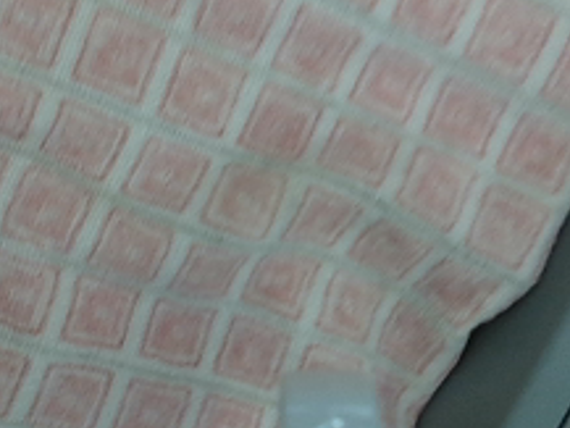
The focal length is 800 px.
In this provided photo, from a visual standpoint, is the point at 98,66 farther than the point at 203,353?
No

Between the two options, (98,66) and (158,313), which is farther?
(158,313)

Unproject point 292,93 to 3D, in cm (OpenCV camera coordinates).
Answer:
(0.2, -3.1, 20.8)

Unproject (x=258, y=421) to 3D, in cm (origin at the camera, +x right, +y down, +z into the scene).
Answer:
(-0.7, 5.9, 22.8)

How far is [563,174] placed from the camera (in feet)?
0.71

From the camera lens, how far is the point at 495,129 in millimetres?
216

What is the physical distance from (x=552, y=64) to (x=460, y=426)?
103mm

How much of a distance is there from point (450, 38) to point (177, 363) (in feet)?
0.37

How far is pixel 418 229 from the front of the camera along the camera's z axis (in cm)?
21.4

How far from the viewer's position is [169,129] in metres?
0.20

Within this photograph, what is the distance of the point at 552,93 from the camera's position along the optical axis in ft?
0.69

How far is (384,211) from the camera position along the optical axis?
0.692ft

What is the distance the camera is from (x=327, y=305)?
22.4cm

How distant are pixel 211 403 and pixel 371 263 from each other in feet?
0.19

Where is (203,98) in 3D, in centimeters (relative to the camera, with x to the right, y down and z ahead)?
(-2.1, -2.9, 20.2)

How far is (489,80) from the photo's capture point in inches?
8.31

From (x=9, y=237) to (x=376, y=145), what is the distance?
97 millimetres

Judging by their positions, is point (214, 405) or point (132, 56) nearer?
point (132, 56)

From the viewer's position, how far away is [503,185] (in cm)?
21.6

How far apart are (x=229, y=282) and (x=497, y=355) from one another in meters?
0.08

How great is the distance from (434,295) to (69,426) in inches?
4.14
